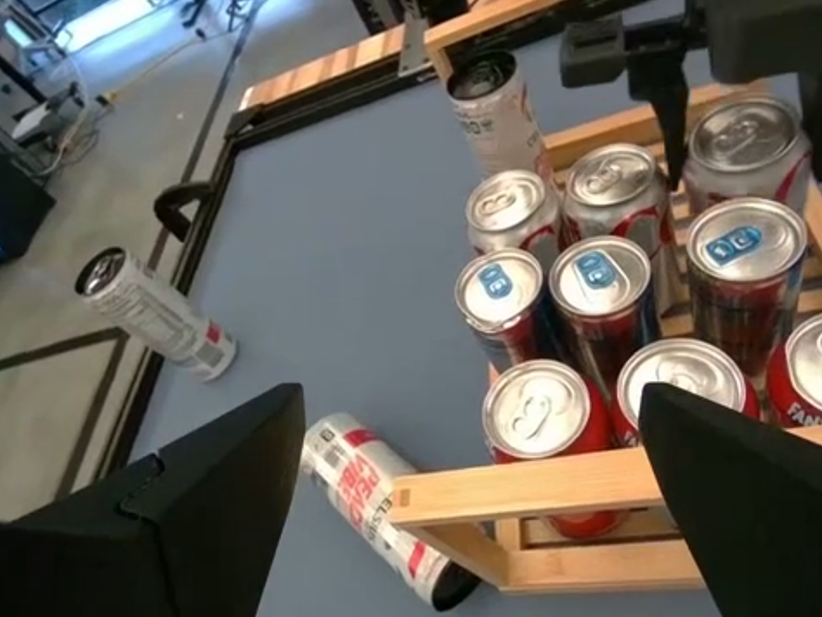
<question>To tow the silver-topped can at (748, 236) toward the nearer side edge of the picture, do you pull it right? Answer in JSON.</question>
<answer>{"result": "yes"}</answer>
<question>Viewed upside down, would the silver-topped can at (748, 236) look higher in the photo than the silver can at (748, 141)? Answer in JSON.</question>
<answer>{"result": "yes"}</answer>
